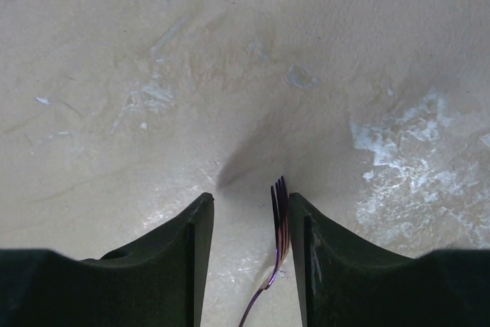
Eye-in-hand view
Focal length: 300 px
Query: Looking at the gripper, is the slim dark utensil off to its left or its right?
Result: right
